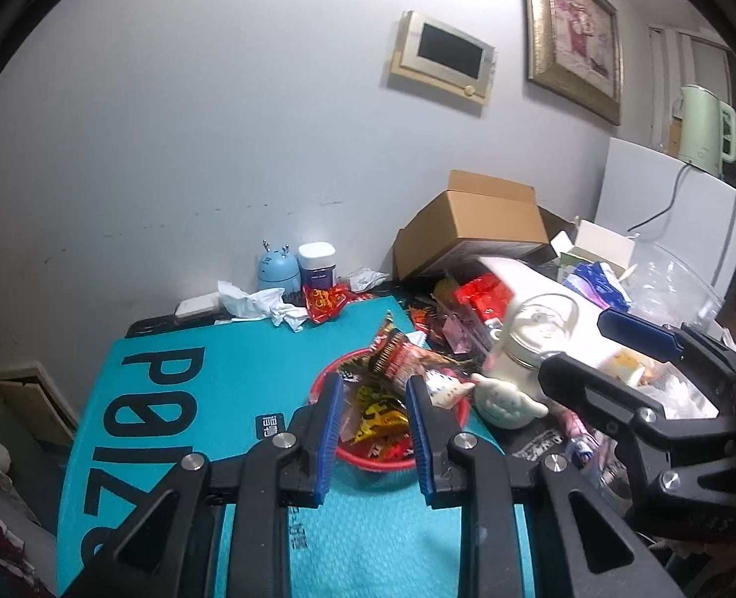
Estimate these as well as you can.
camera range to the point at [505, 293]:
47.6cm
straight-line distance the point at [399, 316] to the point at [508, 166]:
47.9cm
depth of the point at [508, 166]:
65.2cm
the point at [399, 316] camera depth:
54.7cm
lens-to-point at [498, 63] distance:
49.6cm
